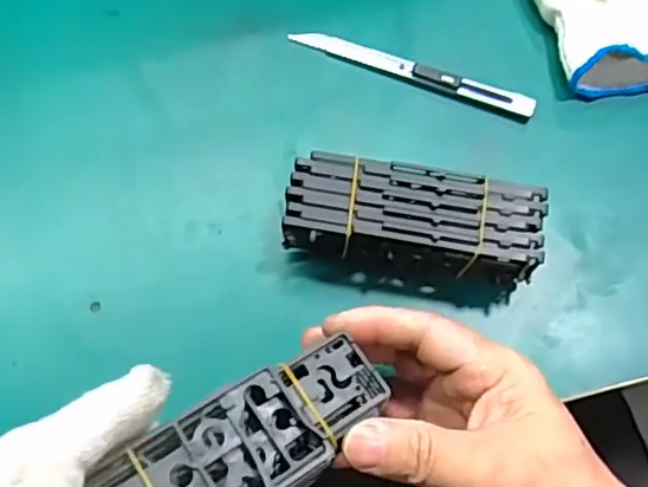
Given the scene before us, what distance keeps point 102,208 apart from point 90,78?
3.49 inches

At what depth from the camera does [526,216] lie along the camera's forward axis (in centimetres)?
34.1

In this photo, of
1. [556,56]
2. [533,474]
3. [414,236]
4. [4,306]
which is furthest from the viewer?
[556,56]

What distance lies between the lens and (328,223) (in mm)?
340

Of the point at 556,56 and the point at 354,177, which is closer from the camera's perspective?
the point at 354,177

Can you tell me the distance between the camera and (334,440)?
273mm

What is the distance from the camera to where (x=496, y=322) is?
364 millimetres

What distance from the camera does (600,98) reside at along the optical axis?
411 mm

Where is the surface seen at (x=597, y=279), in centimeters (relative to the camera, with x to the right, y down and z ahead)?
(14.7, 1.9, 37.1)

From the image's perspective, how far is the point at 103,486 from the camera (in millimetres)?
257

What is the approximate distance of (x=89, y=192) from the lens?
39.2 centimetres

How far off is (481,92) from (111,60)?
0.226 metres

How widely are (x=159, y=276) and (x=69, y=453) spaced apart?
14.4 cm

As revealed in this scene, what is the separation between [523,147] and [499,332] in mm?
111

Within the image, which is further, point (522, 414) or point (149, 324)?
point (149, 324)

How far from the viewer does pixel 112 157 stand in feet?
1.314

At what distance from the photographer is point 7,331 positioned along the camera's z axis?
1.189ft

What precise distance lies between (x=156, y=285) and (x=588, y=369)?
0.757 feet

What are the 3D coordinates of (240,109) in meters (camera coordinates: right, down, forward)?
(-0.050, -0.080, 0.412)

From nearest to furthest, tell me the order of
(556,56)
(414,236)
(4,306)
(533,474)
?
(533,474) < (414,236) < (4,306) < (556,56)

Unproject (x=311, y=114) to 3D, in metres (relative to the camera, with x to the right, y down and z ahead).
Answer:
(-0.007, -0.077, 0.411)

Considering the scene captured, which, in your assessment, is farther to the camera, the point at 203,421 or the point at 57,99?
the point at 57,99

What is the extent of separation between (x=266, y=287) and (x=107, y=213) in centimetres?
10.2
